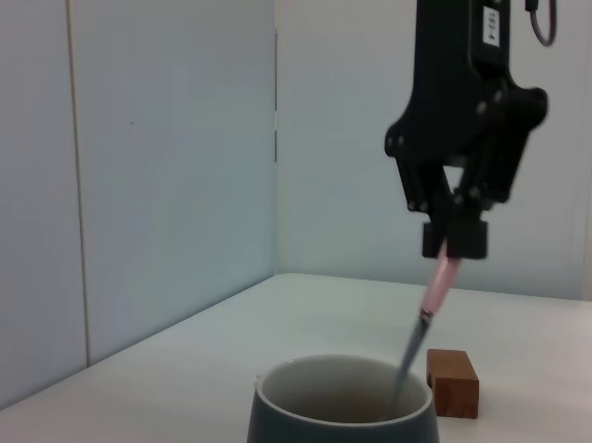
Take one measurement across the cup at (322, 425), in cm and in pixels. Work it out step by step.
Physical size ≈ 7.7 cm
Edge pixels: (249, 425), (437, 425)
Apparent size = 437 − 249 = 188 px
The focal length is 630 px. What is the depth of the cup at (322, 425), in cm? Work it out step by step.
Depth = focal length × physical size / apparent size = 630 × 7.7 / 188 = 25.8 cm
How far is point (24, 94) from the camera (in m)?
0.460
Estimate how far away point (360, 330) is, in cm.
63.6
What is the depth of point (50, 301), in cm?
49.7
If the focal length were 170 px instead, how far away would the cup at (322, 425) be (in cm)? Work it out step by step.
Depth = focal length × physical size / apparent size = 170 × 7.7 / 188 = 7.0 cm
